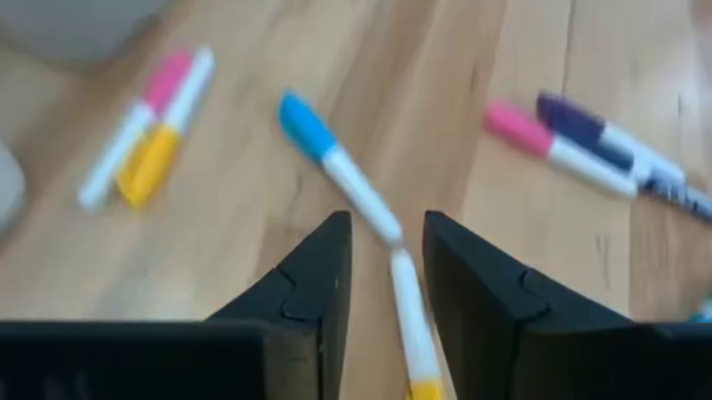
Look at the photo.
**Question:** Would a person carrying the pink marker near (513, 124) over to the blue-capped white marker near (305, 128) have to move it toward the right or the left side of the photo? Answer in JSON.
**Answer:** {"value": "left"}

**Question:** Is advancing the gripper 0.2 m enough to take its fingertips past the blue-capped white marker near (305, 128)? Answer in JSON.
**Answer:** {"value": true}

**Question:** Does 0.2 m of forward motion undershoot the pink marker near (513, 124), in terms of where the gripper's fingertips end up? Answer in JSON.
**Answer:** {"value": false}

